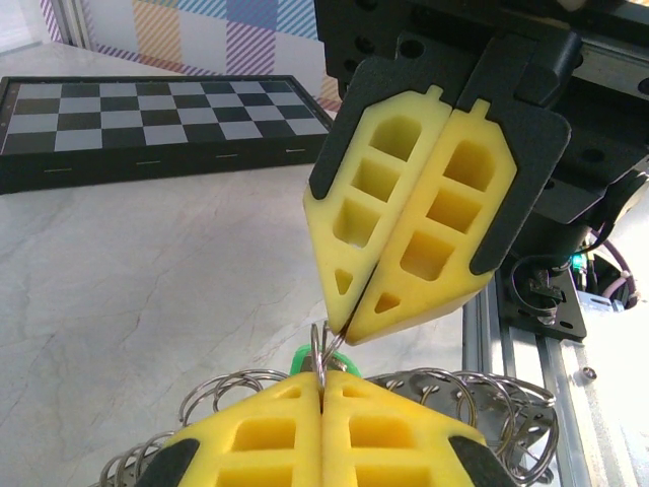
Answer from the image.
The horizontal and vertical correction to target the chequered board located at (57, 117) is 27.0 cm to the left and 1.2 cm up.
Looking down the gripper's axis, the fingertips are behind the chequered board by 35.7 cm.
